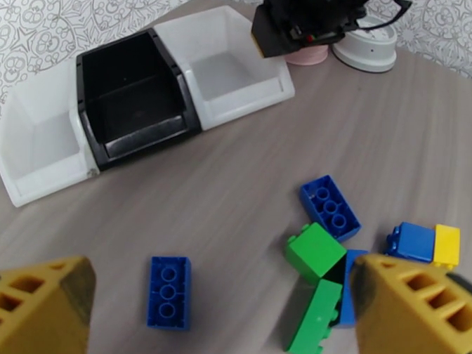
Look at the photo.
If this photo is mirrored horizontally, which side of the green lego @ (x=314, y=329) will the blue lego @ (x=170, y=274) be on, right or left?
Right

If the green lego @ (x=314, y=329) is ranked as less distant from the camera than the blue brick @ (x=326, y=206), is that ranking wrong or correct?
Correct

After a horizontal flip of this frame, like a selfie preview, where would the green lego @ (x=314, y=329) appear: left or right?
Left

In Hebrew reading order, which of the blue brick @ (x=326, y=206) or the blue lego @ (x=170, y=274) would be read last?
The blue lego

If the photo were read like a map with north at the top, which of the blue brick @ (x=326, y=206) or the blue lego @ (x=170, y=274) would be further south?
The blue lego

If this image is rotated 90 degrees counterclockwise, would the blue brick @ (x=326, y=206) end up above or below the gripper?
Above

